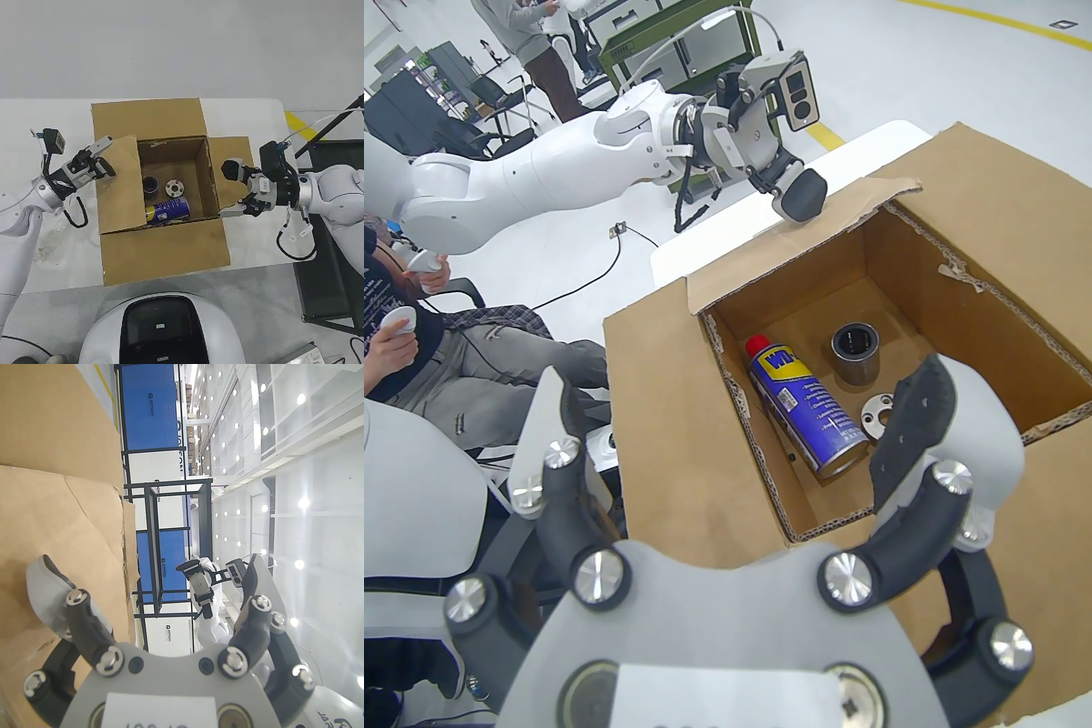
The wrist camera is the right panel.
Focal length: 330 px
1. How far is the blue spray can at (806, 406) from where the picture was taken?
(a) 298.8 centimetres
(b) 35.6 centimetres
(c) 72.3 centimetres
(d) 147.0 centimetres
(b) 35.6 centimetres
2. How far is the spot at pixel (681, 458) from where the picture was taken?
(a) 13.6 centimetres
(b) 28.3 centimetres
(b) 28.3 centimetres
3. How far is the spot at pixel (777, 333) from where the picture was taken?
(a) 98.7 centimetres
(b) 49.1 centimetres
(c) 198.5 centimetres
(b) 49.1 centimetres
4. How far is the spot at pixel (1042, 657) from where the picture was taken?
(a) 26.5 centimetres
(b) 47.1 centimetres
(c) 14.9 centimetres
(c) 14.9 centimetres
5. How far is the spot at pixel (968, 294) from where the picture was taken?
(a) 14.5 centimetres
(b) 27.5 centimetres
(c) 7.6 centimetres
(b) 27.5 centimetres
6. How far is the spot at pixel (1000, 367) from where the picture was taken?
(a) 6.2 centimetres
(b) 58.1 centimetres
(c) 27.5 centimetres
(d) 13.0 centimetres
(c) 27.5 centimetres
